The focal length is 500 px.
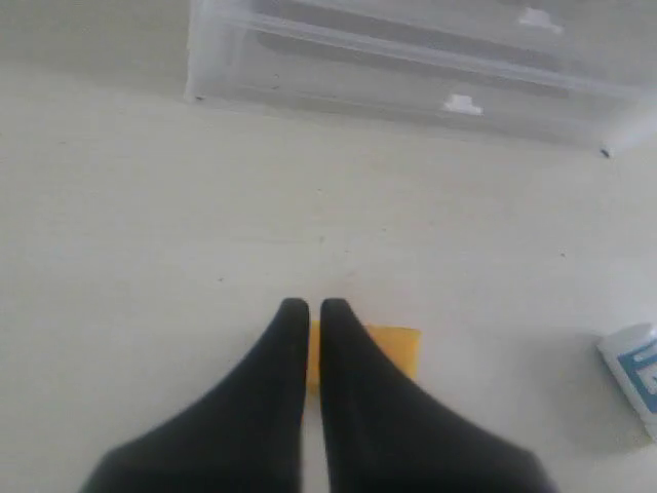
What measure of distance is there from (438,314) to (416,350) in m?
0.075

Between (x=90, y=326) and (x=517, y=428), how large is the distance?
241mm

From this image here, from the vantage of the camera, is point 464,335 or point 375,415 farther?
point 464,335

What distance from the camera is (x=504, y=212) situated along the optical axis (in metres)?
0.362

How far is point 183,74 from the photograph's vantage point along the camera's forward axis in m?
0.330

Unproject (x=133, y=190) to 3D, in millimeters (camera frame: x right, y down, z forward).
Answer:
(-109, -19, 287)

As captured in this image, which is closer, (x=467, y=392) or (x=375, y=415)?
(x=375, y=415)

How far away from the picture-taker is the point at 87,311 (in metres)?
0.253

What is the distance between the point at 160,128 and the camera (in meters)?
0.308

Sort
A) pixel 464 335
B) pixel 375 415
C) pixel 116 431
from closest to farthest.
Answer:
pixel 375 415 < pixel 116 431 < pixel 464 335

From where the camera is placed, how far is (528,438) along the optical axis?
29.5 centimetres

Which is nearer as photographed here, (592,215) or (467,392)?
(467,392)

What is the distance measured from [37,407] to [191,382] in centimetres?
6.7

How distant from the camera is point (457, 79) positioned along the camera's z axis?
1.068 ft

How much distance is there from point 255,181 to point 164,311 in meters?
0.096

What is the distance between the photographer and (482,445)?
0.061 metres

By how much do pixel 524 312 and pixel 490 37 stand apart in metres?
0.173

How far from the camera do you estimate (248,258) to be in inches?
11.43

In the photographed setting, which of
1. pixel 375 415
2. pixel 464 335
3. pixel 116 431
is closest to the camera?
pixel 375 415

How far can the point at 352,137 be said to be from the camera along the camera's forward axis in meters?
0.350

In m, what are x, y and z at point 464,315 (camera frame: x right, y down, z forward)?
(0.086, 0.058, 0.317)

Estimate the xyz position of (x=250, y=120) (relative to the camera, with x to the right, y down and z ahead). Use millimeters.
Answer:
(-49, -67, 330)

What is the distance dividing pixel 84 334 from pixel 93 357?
0.013m
